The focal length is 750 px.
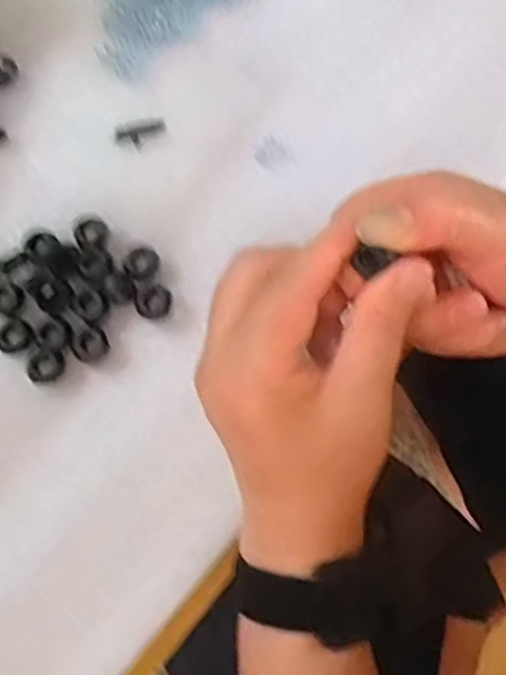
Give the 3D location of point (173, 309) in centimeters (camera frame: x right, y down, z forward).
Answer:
(-3.9, -1.4, 37.0)

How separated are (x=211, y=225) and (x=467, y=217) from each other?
5.50 inches

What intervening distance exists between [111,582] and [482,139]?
28.1 cm

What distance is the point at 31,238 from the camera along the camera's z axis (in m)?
0.369

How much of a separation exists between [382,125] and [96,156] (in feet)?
0.491

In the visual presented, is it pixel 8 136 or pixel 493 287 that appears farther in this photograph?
pixel 8 136

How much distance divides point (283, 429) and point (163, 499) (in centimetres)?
9.8

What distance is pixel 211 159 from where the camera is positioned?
1.258 feet

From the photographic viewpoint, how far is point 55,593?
1.133 feet

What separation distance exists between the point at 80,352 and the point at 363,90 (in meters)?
0.200

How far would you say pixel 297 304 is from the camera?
286 mm

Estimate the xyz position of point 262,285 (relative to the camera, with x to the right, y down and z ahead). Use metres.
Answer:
(0.004, -0.021, 0.294)

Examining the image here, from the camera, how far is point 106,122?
390mm

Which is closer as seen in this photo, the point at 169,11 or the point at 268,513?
the point at 268,513

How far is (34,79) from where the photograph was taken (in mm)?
393

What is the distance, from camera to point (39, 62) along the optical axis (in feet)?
1.295

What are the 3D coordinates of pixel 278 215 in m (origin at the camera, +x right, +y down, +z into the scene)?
(0.013, -0.061, 0.374)

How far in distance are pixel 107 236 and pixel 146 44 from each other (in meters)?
0.110

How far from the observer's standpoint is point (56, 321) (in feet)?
1.181

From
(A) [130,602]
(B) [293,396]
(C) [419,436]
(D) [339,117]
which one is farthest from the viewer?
(C) [419,436]

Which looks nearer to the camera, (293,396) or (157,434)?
(293,396)

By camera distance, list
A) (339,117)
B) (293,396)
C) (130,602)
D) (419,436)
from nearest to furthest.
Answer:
(293,396) < (130,602) < (339,117) < (419,436)

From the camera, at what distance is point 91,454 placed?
1.179 feet
